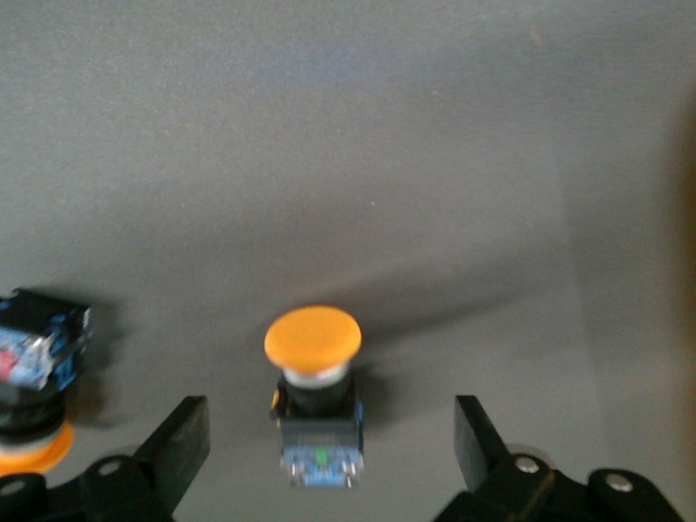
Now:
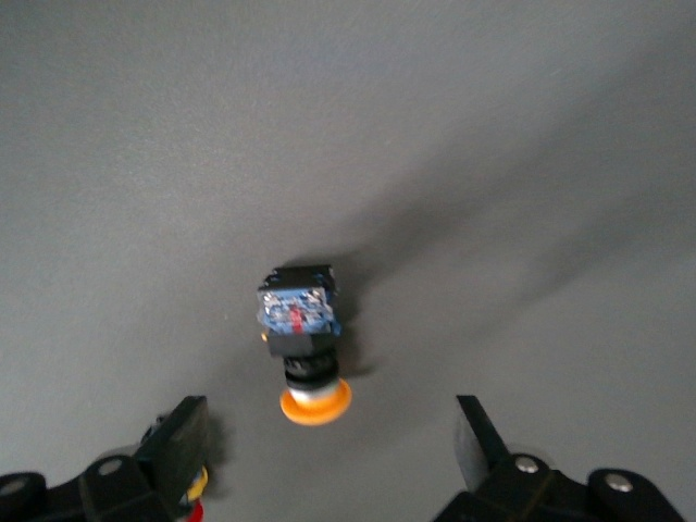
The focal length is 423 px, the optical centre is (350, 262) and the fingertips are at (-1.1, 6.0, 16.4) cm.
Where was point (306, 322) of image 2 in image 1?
[15, 371]
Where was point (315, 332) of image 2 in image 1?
[24, 384]
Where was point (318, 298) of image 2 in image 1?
[38, 348]
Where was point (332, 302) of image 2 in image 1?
[66, 351]
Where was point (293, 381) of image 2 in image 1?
out of view
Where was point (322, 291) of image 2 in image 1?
[49, 341]
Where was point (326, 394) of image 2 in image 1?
[34, 449]
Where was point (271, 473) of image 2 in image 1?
out of view
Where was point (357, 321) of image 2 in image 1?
[107, 372]
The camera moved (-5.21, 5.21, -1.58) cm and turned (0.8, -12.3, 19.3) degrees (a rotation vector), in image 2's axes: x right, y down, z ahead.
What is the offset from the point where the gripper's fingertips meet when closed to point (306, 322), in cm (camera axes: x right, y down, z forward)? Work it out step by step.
Match in image 1: (15, 371)
Lens distortion: small
With the camera's turn undone = (15, 371) rotated by (-0.8, 12.3, -19.3) degrees = (187, 443)
Shift in y = 443 − 322 = 121 px
Pixels from centre = 443 − 262 = 181 px
Depth = (focal length × move down − pixels from centre × move ahead) / shift = (423 × 5.21 − 181 × (-1.58)) / 121 = (2203.83 − (-285.98)) / 121 = 2489.81 / 121 = 20.6 cm
Right of the camera = (x − centre x) × depth / focal length = (306 − 350) × 20.6 / 423 = -2.1 cm
Down from the camera = (y − centre y) × depth / focal length = (322 − 262) × 20.6 / 423 = 2.9 cm
From the fingertips = (right, down, depth) − fingertips = (-2.1, 2.9, 20.6) − (-1.1, 6.0, 16.4) = (-1.0, -3.1, 4.2) cm
Is that point where the fingertips would close? no
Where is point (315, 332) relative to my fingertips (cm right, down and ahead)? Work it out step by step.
Match in image 1: (24, 384)
Lens distortion: small
With the camera's turn undone = (24, 384) rotated by (-0.8, 12.3, -19.3) degrees = (198, 452)
Shift in y = 452 − 332 = 120 px
Pixels from centre = 452 − 262 = 190 px
Depth = (focal length × move down − pixels from centre × move ahead) / shift = (423 × 5.21 − 190 × (-1.58)) / 120 = (2203.83 − (-300.2)) / 120 = 2504.03 / 120 = 20.9 cm
Right of the camera = (x − centre x) × depth / focal length = (315 − 350) × 20.9 / 423 = -1.7 cm
Down from the camera = (y − centre y) × depth / focal length = (332 − 262) × 20.9 / 423 = 3.5 cm
From the fingertips = (right, down, depth) − fingertips = (-1.7, 3.5, 20.9) − (-1.1, 6.0, 16.4) = (-0.6, -2.5, 4.5) cm
Is that point where the fingertips would close? no
